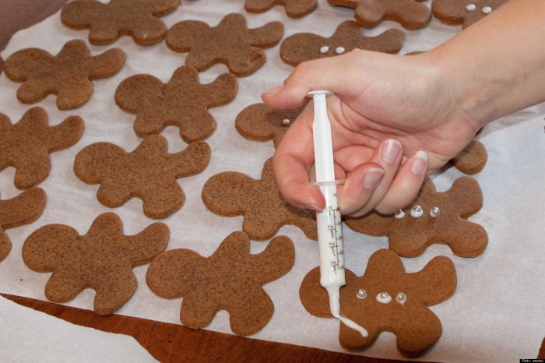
(1) need width of the gingerbread man cookie near (388, 302)
Solution: ~0.061 m
(2) What's the z-distance of the plastic syringe from the camera?
Solution: ~0.506 m
(3) Between the plastic syringe and the gingerbread man cookie near (388, 302), who has larger size in reality?
Solution: the plastic syringe
